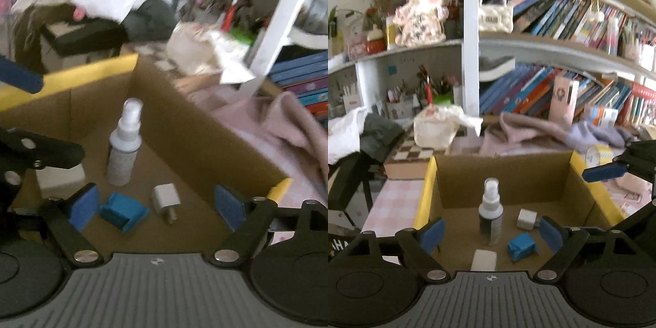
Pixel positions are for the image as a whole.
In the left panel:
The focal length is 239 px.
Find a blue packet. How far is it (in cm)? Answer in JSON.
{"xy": [124, 211], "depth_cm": 24.2}
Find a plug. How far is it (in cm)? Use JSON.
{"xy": [166, 200], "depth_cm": 26.1}
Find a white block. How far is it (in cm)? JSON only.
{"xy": [61, 178], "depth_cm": 23.3}
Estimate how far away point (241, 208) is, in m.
0.10
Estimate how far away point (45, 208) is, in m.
0.08
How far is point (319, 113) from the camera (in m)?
0.47
